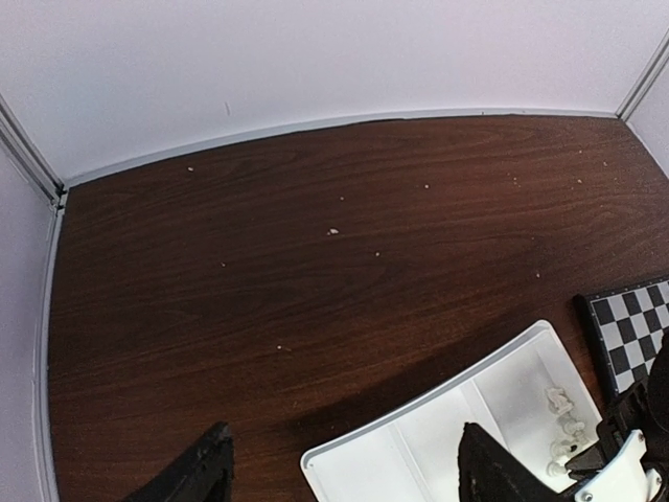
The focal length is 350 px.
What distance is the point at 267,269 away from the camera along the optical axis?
1.190ft

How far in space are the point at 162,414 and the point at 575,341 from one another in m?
0.449

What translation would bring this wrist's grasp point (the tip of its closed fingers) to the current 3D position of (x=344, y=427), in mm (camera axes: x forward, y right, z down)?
(199, -1, 96)

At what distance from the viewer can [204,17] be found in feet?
1.010

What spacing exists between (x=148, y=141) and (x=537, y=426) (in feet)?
1.953

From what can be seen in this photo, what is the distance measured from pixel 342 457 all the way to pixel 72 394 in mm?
286

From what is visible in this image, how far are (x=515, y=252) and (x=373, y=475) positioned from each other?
0.297 m

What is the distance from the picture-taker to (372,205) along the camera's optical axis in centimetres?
41.2

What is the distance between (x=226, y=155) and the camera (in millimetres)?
439

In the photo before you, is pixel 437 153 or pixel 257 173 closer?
pixel 257 173

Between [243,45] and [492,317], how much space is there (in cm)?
42.3

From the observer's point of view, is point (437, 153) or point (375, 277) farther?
point (437, 153)

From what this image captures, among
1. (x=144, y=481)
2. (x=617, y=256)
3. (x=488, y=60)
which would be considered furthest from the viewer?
(x=488, y=60)

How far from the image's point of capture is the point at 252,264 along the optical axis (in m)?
0.364

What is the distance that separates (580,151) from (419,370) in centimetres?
50.1

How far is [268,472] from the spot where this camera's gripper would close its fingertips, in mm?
229

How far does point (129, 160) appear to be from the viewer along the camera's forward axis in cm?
43.0

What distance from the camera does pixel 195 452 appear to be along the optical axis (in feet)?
0.237

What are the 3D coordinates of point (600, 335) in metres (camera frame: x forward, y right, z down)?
(0.330, 0.299, 0.087)

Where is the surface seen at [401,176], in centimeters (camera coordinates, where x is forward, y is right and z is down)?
(43.8, 7.4, -10.8)

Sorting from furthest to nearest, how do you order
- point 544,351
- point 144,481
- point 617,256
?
point 617,256, point 544,351, point 144,481

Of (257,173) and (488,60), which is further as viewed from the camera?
(488,60)

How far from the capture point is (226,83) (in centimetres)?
39.3

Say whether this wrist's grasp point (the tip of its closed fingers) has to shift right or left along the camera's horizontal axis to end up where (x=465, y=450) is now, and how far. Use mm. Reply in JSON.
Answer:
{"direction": "right", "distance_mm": 33}

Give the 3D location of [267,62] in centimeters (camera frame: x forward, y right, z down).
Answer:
(38.5, -9.6, -24.8)

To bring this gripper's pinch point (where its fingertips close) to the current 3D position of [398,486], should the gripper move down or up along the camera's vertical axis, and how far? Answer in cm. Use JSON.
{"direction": "down", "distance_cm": 14.7}

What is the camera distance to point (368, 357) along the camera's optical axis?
32.5 centimetres
